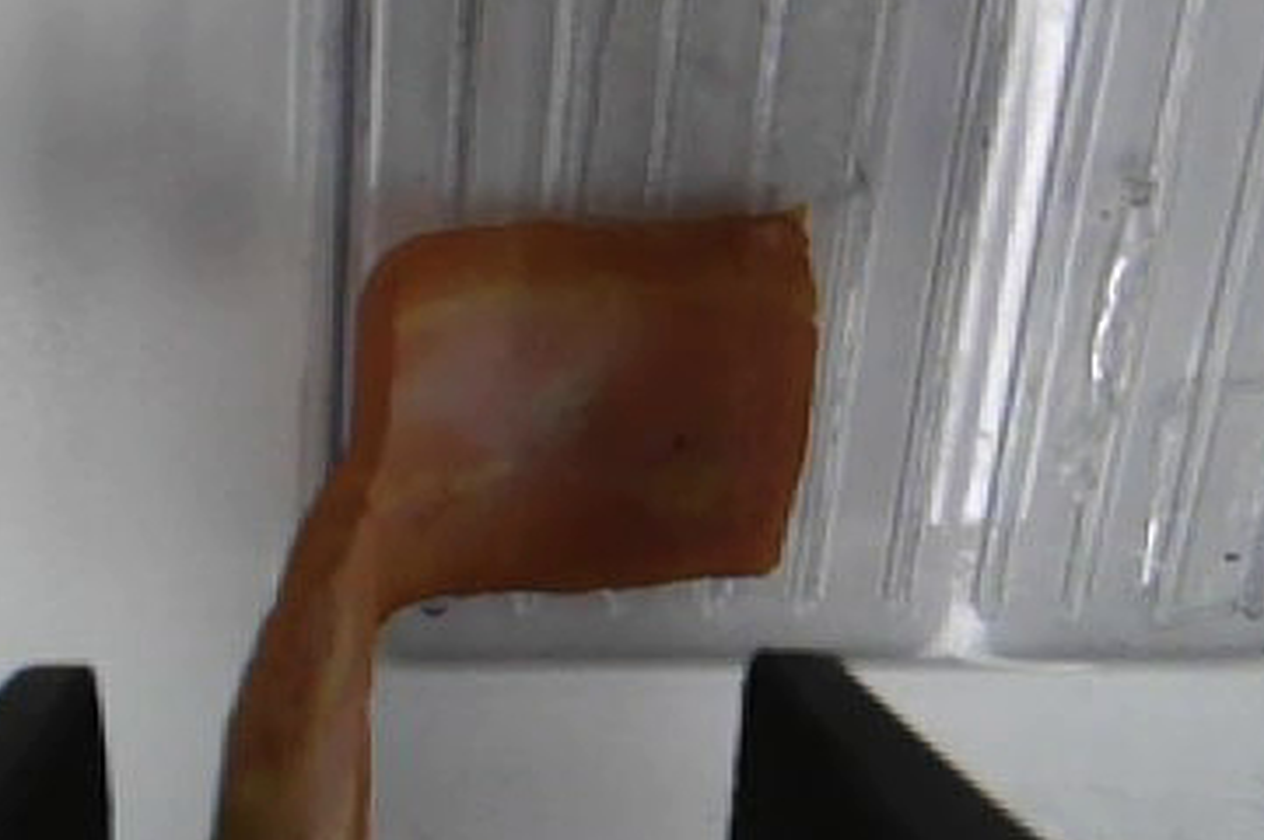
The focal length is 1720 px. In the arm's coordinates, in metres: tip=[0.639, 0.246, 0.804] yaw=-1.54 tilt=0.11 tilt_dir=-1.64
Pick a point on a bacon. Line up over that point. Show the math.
Bacon: pixel (579, 411)
Spot straight below the gripper: (332, 390)
Offset right in the picture ~ 0.027 m
Offset up in the picture ~ -0.002 m
Picture right, in the arm's axes = (cos(yaw), sin(yaw)) = (cos(-1.54), sin(-1.54)) = (0.031, -1.000)
Picture up, in the arm's axes = (-sin(yaw), cos(yaw)) = (1.000, 0.031)
Move = offset right * picture right + offset up * picture up = 0.027 * (0.031, -1.000) + (-0.002) * (1.000, 0.031) = (-0.001, -0.027) m
Target = tip + move = (0.639, 0.246) + (-0.001, -0.027) = (0.638, 0.219) m
Distance to move = sqrt((-0.001)**2 + (-0.027)**2) = 0.027 m
Lined up before moving (within 0.02 m)? 0.027 >= 0.02, so no
